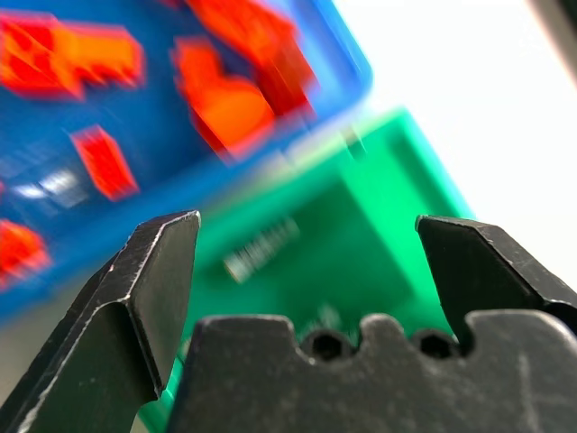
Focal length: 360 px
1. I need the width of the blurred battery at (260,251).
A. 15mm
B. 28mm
A
